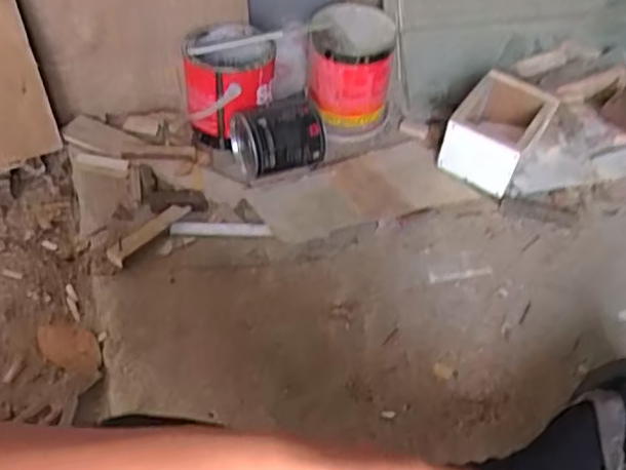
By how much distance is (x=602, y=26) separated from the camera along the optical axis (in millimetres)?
1300

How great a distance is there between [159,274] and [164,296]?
3.6cm

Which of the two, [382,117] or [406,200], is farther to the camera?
[382,117]

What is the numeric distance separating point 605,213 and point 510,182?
0.17 m

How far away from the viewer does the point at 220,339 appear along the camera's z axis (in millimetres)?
850

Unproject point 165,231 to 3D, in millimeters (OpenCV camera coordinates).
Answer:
(-214, -5, 958)

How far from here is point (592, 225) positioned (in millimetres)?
1065

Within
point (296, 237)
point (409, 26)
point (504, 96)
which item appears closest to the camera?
point (296, 237)

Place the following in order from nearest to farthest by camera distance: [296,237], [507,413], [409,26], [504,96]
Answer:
1. [507,413]
2. [296,237]
3. [504,96]
4. [409,26]

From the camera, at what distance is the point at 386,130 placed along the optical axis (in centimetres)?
118.8

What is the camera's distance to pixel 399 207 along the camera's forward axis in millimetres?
1040

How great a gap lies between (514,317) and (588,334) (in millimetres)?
103

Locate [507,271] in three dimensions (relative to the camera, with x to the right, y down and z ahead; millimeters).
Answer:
(285, 53, 962)

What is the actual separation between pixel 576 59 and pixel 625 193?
327 mm

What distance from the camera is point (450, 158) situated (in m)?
1.09

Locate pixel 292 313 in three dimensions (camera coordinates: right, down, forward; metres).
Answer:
(-0.027, 0.105, 0.878)

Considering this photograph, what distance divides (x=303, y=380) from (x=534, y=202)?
0.53m

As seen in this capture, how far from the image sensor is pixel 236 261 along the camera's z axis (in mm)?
943

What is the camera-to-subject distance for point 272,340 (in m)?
0.84

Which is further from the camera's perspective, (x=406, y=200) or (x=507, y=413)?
(x=406, y=200)

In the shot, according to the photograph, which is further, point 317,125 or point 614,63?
point 614,63

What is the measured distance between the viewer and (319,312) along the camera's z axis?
876 mm

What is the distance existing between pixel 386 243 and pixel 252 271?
207 millimetres
